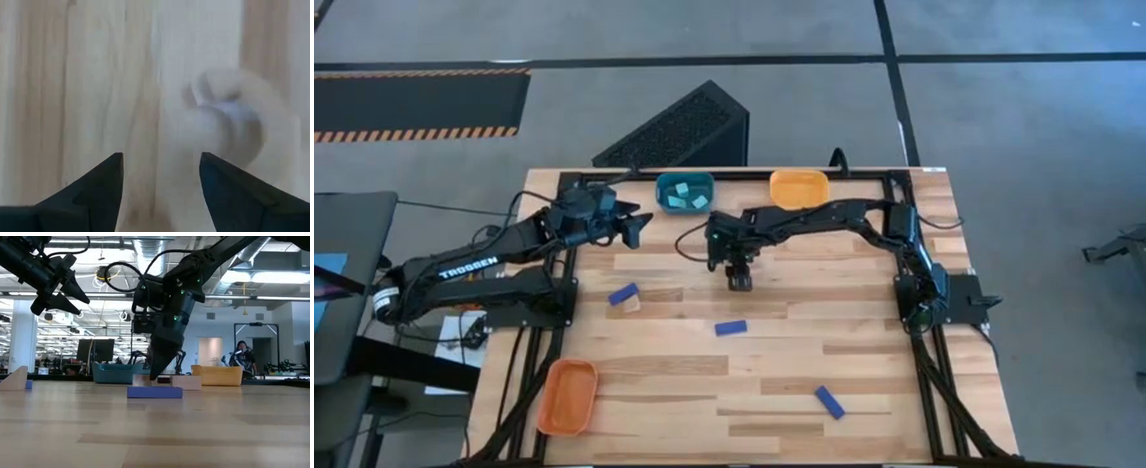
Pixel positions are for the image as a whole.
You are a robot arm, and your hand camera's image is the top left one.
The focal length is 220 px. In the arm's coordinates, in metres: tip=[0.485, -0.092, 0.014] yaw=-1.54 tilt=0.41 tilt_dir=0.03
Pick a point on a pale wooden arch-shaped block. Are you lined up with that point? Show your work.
Pale wooden arch-shaped block: pixel (231, 119)
Spot straight below the gripper: (156, 157)
Offset right in the image ≈ 0.046 m
Offset up in the image ≈ 0.024 m
Image right, in the arm's axes = (cos(yaw), sin(yaw)) = (cos(-1.54), sin(-1.54)) = (0.031, -1.000)
Image up, in the arm's axes = (-sin(yaw), cos(yaw)) = (1.000, 0.031)
Move = offset right · image right + offset up · image up = 0.046 · (0.031, -1.000) + 0.024 · (1.000, 0.031) = (0.025, -0.045) m
Goal = tip + move = (0.485, -0.092) + (0.025, -0.045) = (0.510, -0.137) m
Length of the move = √(0.025² + (-0.045)²) = 0.051 m
Lined up (within 0.02 m)? 0.051 ≥ 0.02, so no
